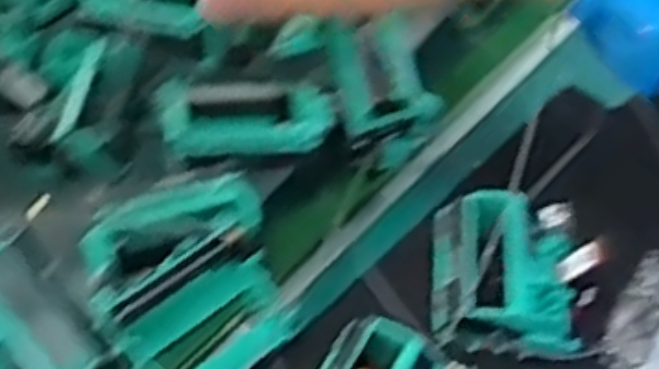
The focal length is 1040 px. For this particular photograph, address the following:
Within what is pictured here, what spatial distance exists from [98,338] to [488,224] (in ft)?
0.56

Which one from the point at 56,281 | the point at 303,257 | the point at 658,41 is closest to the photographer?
the point at 658,41

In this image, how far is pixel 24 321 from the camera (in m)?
0.42

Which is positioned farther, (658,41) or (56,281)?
(56,281)

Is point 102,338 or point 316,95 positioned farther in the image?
point 316,95

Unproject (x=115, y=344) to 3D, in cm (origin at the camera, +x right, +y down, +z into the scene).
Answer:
(-8.8, 6.6, 43.2)

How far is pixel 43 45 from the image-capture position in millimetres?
524

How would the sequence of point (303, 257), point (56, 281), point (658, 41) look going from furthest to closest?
point (303, 257) → point (56, 281) → point (658, 41)

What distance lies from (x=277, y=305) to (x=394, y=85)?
11.2cm

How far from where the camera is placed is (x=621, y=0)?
370 millimetres

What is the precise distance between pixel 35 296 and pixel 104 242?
0.111 feet

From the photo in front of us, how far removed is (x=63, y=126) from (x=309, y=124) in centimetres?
11.4

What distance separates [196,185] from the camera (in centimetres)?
44.8

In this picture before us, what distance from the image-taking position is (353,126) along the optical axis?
1.635 feet

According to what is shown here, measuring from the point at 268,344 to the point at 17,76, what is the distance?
177 millimetres

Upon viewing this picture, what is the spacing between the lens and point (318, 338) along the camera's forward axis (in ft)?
1.51

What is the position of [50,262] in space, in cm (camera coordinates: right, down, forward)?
(-11.3, 3.2, 43.2)

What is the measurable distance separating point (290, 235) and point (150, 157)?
3.05 inches

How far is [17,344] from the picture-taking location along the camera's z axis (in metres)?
0.42

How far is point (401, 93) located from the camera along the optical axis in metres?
0.47

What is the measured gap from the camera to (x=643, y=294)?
47.5 centimetres

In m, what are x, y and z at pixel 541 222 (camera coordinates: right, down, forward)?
(0.095, 0.017, 0.465)

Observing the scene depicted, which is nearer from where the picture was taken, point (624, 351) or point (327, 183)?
point (624, 351)
